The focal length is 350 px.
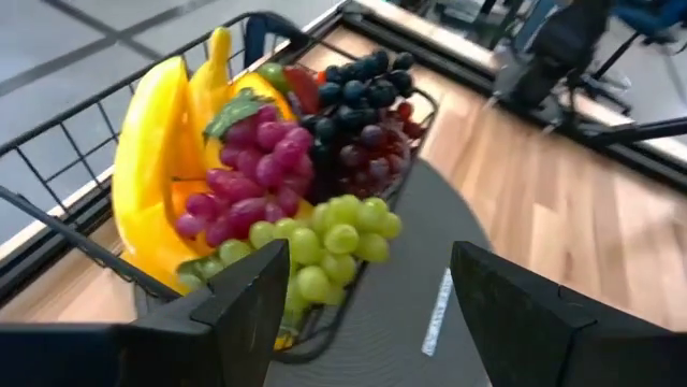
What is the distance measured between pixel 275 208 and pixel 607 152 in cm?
63.3

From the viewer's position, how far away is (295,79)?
0.306 m

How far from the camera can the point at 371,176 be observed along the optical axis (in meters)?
0.254

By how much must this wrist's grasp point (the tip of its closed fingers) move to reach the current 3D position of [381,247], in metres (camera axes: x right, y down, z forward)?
(0.012, 0.012, 0.102)

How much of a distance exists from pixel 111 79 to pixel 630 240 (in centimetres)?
188.5

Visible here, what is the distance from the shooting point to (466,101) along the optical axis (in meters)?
0.599

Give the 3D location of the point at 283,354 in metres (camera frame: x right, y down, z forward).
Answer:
(-0.052, 0.131, 0.289)

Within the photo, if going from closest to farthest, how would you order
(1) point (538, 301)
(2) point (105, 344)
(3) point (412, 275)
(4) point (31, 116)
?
(2) point (105, 344)
(1) point (538, 301)
(3) point (412, 275)
(4) point (31, 116)

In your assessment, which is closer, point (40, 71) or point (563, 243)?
point (563, 243)

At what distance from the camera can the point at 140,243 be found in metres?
0.227

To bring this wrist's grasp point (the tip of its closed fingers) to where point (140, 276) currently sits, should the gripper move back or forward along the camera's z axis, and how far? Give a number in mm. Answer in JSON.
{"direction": "forward", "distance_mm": 73}

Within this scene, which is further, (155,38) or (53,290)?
(155,38)

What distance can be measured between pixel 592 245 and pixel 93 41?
2104 millimetres

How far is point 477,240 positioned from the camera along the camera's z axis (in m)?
0.414

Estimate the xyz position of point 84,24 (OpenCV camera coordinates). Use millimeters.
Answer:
(-1295, -852, 1701)

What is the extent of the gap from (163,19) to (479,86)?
1927mm

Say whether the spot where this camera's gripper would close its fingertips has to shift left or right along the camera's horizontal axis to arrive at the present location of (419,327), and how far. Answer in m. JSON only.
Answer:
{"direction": "right", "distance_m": 0.060}

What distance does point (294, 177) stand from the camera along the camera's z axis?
0.791 ft

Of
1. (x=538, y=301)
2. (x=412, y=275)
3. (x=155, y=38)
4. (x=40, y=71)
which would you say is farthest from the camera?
(x=155, y=38)

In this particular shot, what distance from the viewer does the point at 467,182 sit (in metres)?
0.475

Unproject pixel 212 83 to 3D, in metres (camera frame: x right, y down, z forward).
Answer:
(-0.103, -0.087, 0.265)

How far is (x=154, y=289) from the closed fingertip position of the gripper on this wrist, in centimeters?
13.8

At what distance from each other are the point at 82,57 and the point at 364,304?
1.887m

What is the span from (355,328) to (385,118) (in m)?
0.187

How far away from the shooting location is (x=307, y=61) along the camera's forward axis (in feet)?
1.787

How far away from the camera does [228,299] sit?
6.7cm

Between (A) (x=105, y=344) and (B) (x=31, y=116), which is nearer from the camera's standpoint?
(A) (x=105, y=344)
